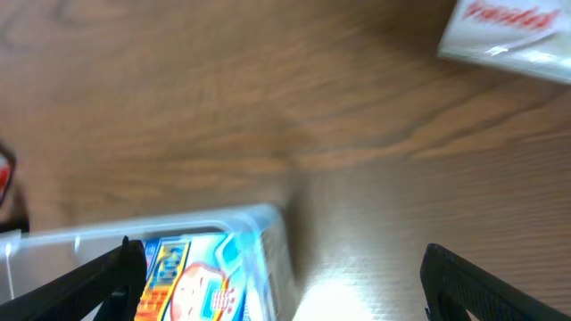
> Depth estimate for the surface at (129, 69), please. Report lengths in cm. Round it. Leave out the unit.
33
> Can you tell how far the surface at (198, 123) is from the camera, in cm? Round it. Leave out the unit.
30
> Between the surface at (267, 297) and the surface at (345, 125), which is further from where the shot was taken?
surface at (345, 125)
